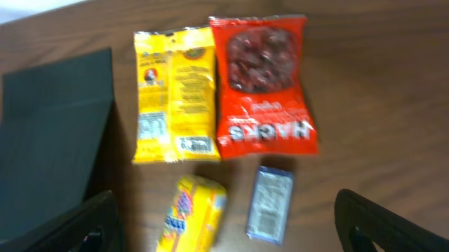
Suppose the picture is spun 180°: on which side of the yellow packet near 175,53 does the red crinkly snack packet near 267,125 land, left or right?
Answer:
left
Viewed from the camera, which direction does the red crinkly snack packet near 267,125 move if it trades places with the yellow packet near 175,53: right or left?
Answer:
left
